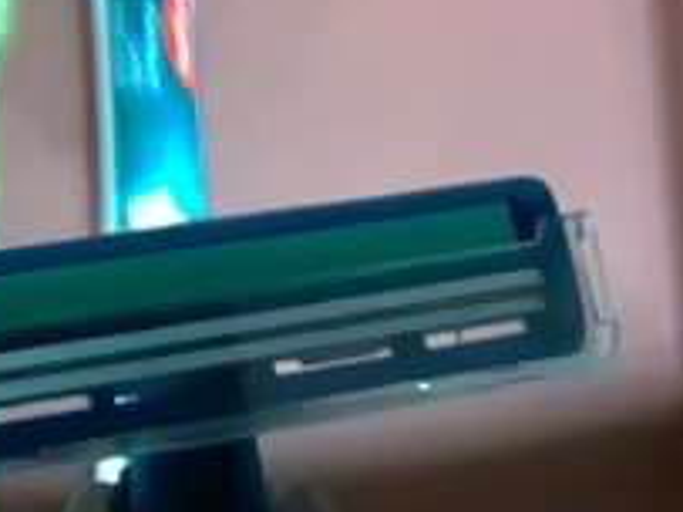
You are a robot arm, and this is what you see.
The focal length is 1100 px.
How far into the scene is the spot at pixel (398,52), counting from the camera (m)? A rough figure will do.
approx. 0.24 m

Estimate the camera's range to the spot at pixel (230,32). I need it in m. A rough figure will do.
approx. 0.23 m

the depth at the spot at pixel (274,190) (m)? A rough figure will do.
approx. 0.24 m

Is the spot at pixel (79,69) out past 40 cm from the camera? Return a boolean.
false

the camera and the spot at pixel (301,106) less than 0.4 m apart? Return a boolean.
true

